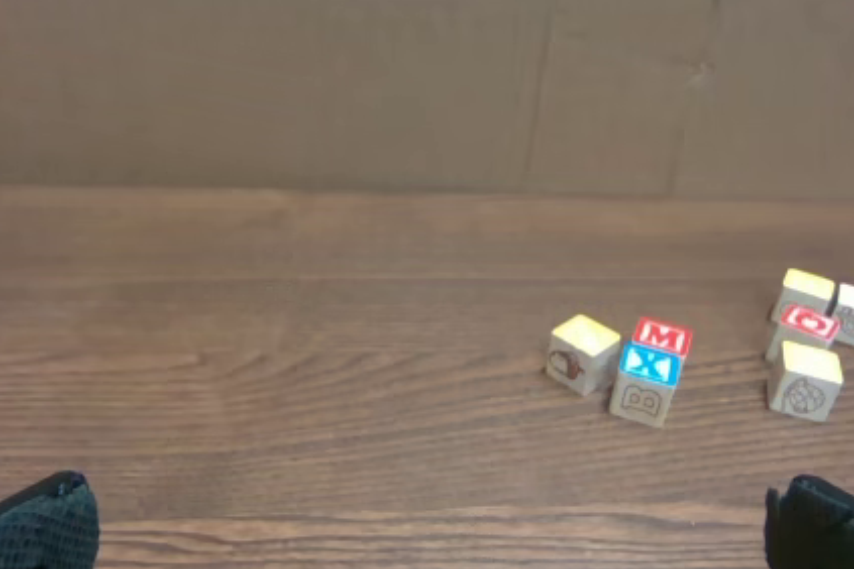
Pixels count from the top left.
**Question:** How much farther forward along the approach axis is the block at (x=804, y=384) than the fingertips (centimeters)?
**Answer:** About 22.9 centimeters, forward only.

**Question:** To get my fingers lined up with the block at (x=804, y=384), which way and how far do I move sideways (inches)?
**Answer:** It's 8.2 inches to the right.

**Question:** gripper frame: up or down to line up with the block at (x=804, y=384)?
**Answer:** Go down.

